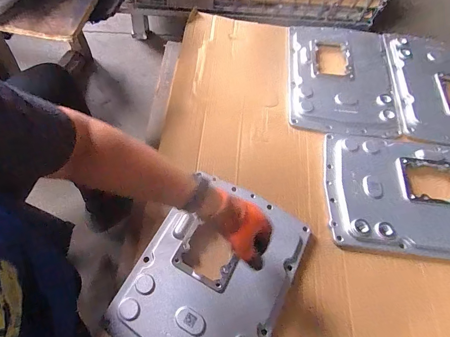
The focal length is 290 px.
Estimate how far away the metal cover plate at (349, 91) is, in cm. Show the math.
Edge pixels: (287, 81), (391, 81)
True span ≈ 29.1 cm
Span in the image = 391 - 287 = 104 px
Depth = focal length * true span / span in the image = 290 * 29.1 / 104 = 81.1 cm
